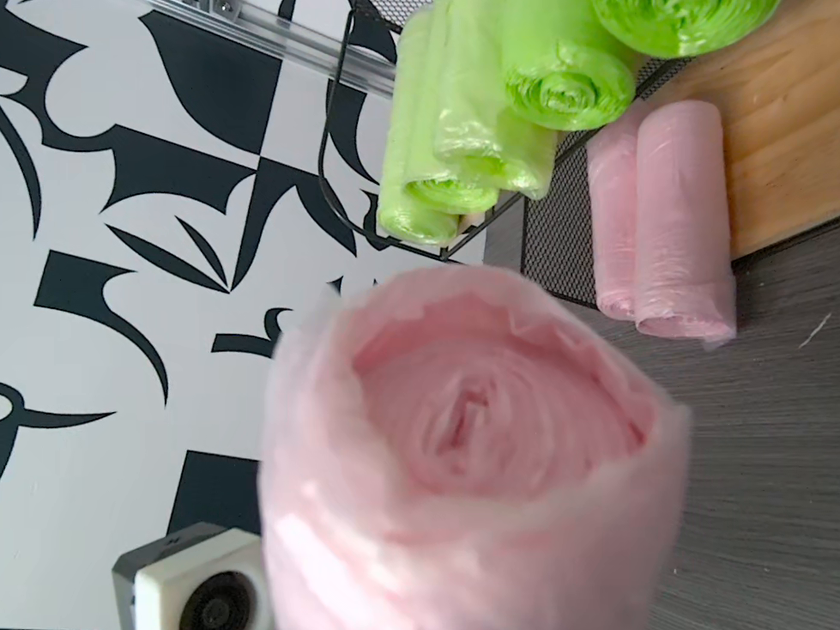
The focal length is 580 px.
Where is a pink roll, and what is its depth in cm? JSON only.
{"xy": [685, 249], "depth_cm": 33.4}
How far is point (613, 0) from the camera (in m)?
0.16
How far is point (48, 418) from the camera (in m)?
0.57
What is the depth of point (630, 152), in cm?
39.5
